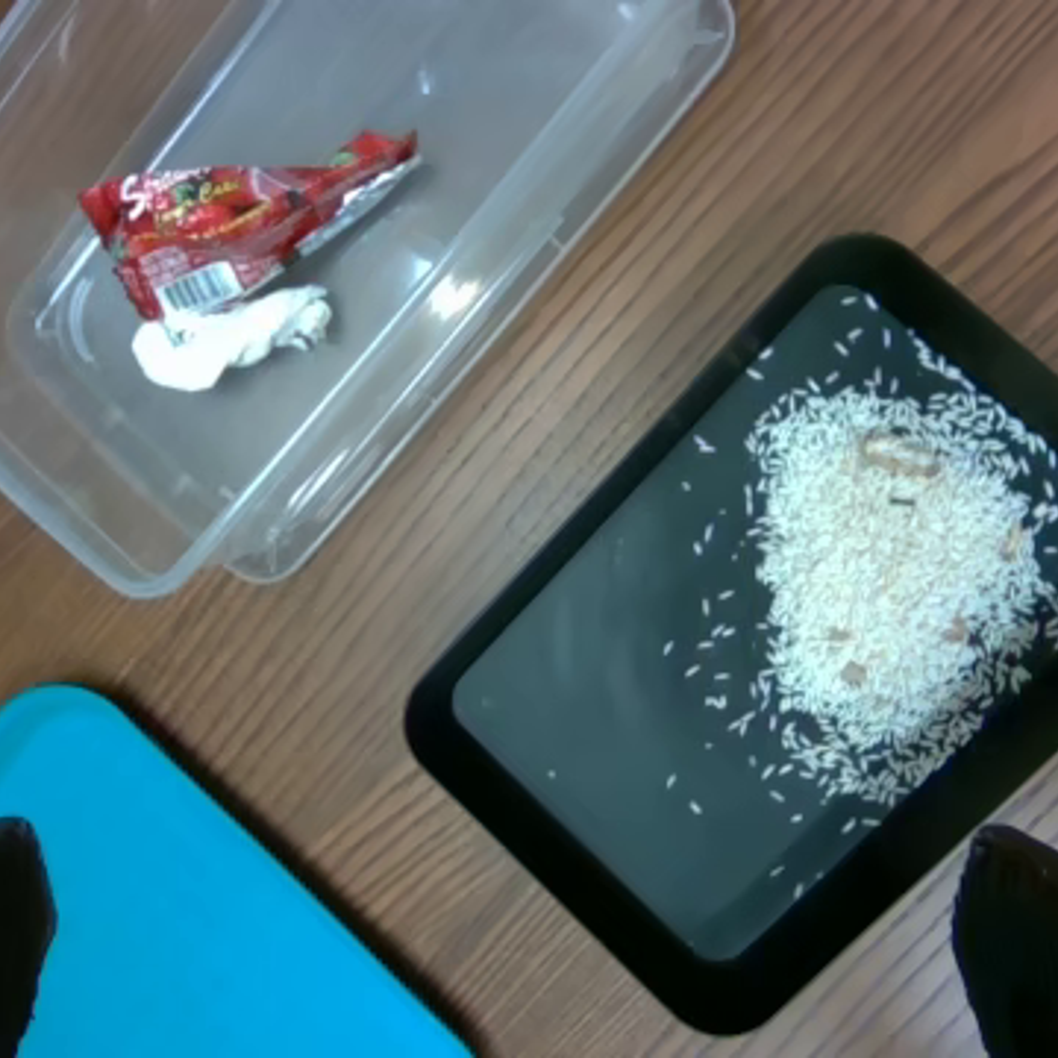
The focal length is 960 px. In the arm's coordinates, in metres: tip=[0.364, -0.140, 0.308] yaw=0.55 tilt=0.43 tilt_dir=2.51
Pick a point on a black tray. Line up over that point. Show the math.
Black tray: at (568, 736)
Where the gripper would land: (627, 582)
Error right in the image ≈ -0.025 m
Error up in the image ≈ -0.068 m
Image right, in the arm's axes = (cos(yaw), sin(yaw)) = (cos(0.55), sin(0.55)) = (0.853, 0.523)
Image up, in the arm's axes = (-sin(yaw), cos(yaw)) = (-0.523, 0.853)
Move = error right · image right + error up · image up = -0.025 · (0.853, 0.523) + (-0.068) · (-0.523, 0.853) = (0.014, -0.071) m
Goal = tip + move = (0.364, -0.140) + (0.014, -0.071) = (0.378, -0.211) m
Distance to move = √(0.014² + (-0.071)²) = 0.072 m
Already lined up (within 0.02 m)? 0.072 ≥ 0.02, so no
